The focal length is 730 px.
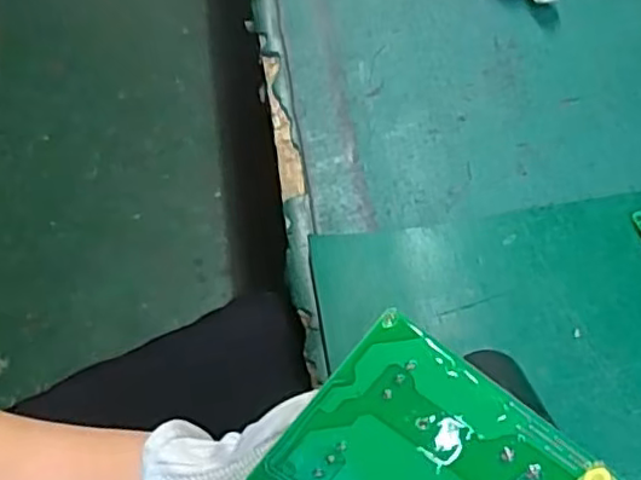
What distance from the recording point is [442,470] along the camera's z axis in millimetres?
213

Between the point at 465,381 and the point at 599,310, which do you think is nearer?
the point at 465,381

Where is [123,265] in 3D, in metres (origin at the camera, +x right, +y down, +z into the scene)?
(-0.334, 0.045, 1.292)

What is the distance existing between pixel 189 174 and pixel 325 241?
1.014 m

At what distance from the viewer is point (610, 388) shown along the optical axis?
331 mm

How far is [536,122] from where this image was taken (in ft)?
1.406

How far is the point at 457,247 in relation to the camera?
378 mm

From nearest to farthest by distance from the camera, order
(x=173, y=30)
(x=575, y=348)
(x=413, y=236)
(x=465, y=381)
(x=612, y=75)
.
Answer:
(x=465, y=381) → (x=575, y=348) → (x=413, y=236) → (x=612, y=75) → (x=173, y=30)

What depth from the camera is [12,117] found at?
1.459 m

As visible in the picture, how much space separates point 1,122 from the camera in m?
1.456

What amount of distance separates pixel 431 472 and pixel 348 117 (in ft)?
0.865

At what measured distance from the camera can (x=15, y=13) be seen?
1.639 m

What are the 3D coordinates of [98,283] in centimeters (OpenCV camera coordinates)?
(-37.6, 7.6, 128.9)

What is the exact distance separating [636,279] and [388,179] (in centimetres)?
14.2

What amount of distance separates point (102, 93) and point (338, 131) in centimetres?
114.8

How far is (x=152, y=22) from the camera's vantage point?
1617 mm

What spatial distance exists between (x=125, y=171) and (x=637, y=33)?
105.3 cm

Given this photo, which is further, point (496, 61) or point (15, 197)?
point (15, 197)

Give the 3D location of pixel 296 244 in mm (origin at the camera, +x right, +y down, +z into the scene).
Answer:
(-11, 3, 386)

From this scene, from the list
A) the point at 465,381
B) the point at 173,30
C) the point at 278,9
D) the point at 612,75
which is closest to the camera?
the point at 465,381

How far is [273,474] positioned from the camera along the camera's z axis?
0.212 metres

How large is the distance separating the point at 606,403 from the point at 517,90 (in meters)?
0.206

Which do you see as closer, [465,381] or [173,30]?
[465,381]
